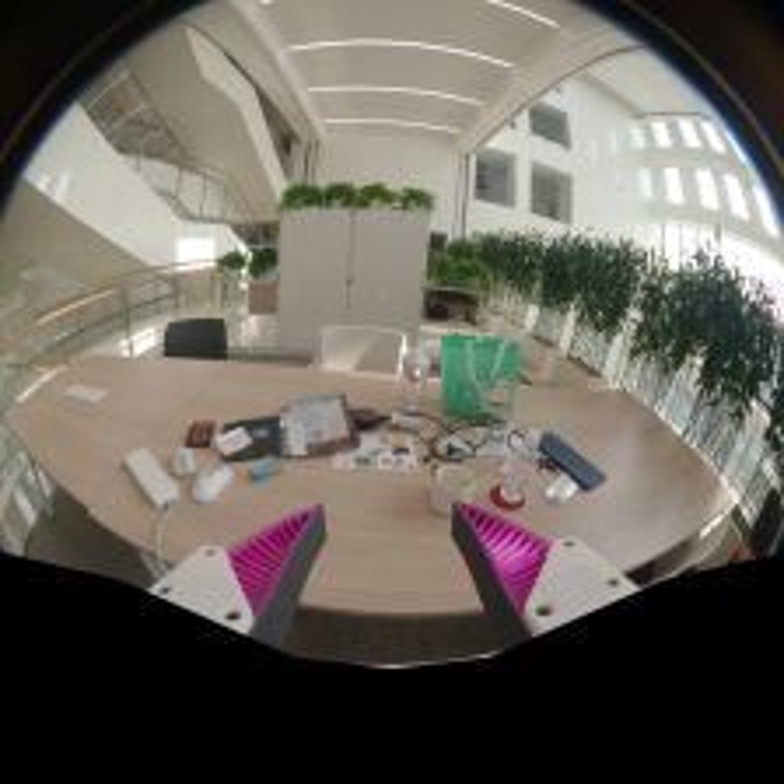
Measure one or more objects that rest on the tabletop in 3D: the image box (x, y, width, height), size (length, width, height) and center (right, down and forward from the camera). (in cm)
- beige mug: [430, 466, 46, 48], [8.9, 7.9, 7.6], [12.4, 20.9, 61.2] cm

